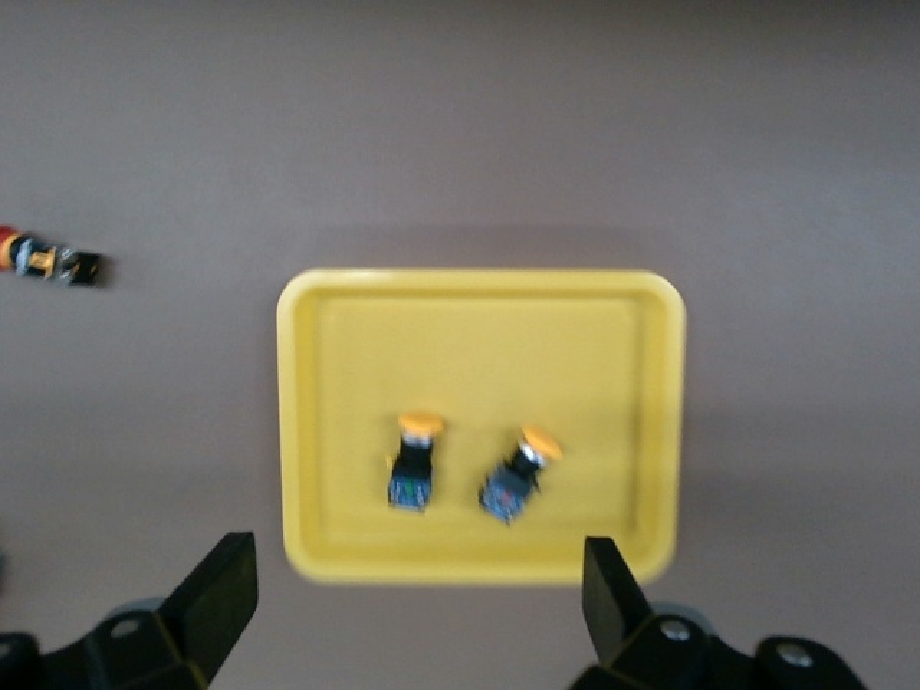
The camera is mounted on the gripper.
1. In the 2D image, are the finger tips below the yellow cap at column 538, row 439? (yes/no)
yes
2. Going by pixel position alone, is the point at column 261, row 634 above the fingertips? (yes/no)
no
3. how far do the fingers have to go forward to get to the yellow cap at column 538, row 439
about 30.6 centimetres
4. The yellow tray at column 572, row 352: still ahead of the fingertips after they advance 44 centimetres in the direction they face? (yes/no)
no
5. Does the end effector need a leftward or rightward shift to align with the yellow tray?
right
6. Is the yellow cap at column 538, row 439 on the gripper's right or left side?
right
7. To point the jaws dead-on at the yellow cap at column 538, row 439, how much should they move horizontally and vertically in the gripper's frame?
7.7 centimetres right, 5.4 centimetres down
